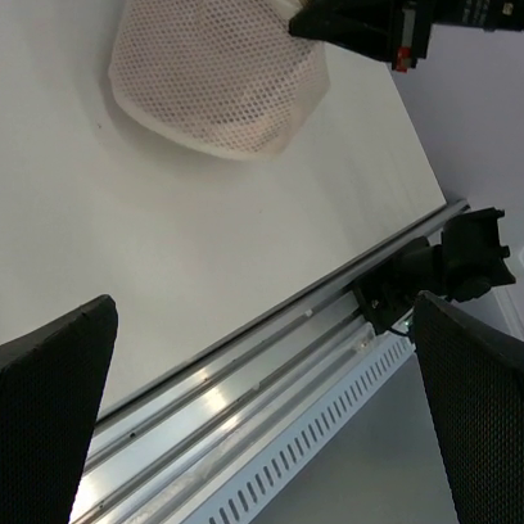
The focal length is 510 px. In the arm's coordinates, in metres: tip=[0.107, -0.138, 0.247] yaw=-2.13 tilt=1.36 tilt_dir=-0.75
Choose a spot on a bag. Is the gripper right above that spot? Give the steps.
Bag: pixel (208, 69)
Spot straight below the gripper: (9, 382)
Gap right in the picture ≈ 0.070 m
Gap up in the picture ≈ 0.224 m
Picture right, in the arm's axes = (cos(yaw), sin(yaw)) = (cos(-2.13), sin(-2.13)) = (-0.531, -0.848)
Picture up, in the arm's axes = (-sin(yaw), cos(yaw)) = (0.848, -0.531)
Move = gap right · picture right + gap up · picture up = 0.070 · (-0.531, -0.848) + 0.224 · (0.848, -0.531) = (0.153, -0.178) m
Target = tip + move = (0.107, -0.138) + (0.153, -0.178) = (0.260, -0.316) m
Length of the move = √(0.153² + (-0.178)²) = 0.235 m
Lined up (within 0.02 m)? 0.235 ≥ 0.02, so no
